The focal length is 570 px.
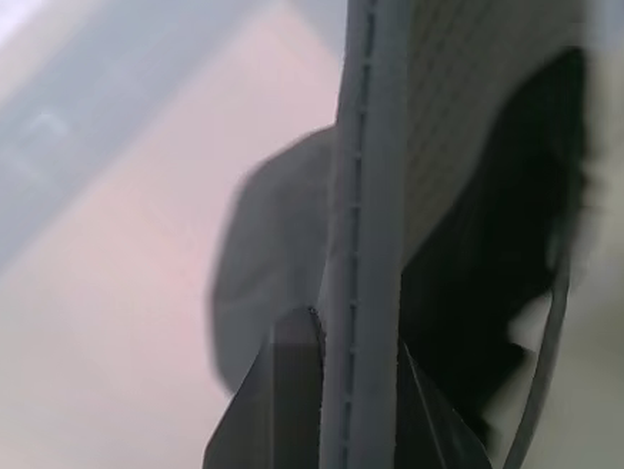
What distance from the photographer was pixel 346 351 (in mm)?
61

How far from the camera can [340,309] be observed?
0.061m

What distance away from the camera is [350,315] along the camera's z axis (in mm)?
61

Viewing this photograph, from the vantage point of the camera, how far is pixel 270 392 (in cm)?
7.1

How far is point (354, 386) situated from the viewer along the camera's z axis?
6.0 centimetres

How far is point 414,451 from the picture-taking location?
6.6 centimetres

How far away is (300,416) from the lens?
6.8 cm

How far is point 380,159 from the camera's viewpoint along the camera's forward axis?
6.2cm

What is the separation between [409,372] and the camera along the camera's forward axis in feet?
0.245
